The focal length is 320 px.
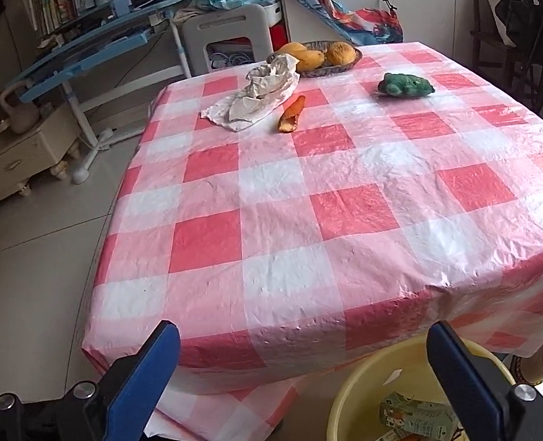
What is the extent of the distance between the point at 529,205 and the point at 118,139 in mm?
1633

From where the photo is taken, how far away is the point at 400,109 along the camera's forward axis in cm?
33.4

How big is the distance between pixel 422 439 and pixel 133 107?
1.759 metres

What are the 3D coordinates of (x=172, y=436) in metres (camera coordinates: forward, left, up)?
(0.229, 0.094, -0.189)

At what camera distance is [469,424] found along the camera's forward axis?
0.063 metres

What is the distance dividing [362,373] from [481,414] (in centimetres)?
27.0

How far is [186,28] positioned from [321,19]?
539 mm

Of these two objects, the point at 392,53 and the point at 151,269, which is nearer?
the point at 151,269

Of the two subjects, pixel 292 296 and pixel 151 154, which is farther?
pixel 151 154

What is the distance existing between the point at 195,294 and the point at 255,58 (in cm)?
117.2

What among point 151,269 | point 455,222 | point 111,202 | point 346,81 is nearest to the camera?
point 455,222

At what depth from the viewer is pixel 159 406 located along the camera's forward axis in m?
0.218

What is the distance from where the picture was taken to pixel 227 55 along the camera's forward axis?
119.6 cm

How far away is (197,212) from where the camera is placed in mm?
264

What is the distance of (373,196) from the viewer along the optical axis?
0.240m

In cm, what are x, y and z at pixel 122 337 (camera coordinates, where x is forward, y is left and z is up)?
(18.7, 10.1, -7.6)

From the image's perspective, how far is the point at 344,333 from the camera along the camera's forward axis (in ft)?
0.605

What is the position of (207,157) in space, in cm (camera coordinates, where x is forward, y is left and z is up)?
(32.6, 6.7, 6.5)

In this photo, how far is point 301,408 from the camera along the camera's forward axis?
0.495m

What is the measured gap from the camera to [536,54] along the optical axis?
29.84 inches

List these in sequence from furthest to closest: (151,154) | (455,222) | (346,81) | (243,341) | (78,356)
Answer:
(78,356), (346,81), (151,154), (455,222), (243,341)

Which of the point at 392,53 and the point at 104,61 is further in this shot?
the point at 104,61

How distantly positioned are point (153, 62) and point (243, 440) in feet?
5.046
